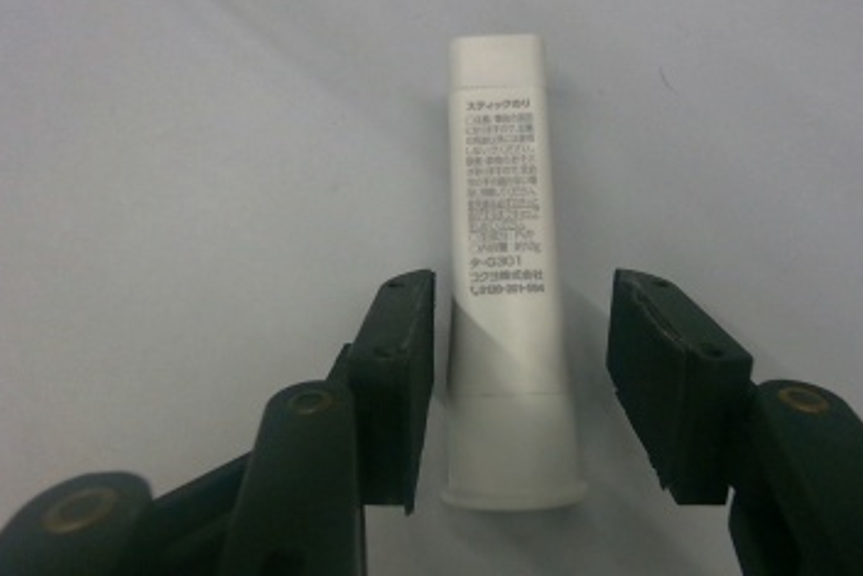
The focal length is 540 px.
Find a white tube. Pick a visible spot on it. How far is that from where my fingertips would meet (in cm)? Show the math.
Where the fingertips would meet: at (516, 312), depth ≈ 11.2 cm
White tube: at (513, 464), depth ≈ 9.7 cm
Forward = object depth - fingertip depth = 9.7 - 11.2 = -1.5 cm
Right of the fingertips ≈ -0.2 cm
Down from the fingertips ≈ 2.7 cm
Straight-line distance = sqrt(forward^2 + right^2 + down^2) = sqrt((-1.5)^2 + (-0.2)^2 + 2.7^2) = 3.1 cm
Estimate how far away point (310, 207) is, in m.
0.12
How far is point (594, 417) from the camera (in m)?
0.12
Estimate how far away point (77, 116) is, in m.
0.13
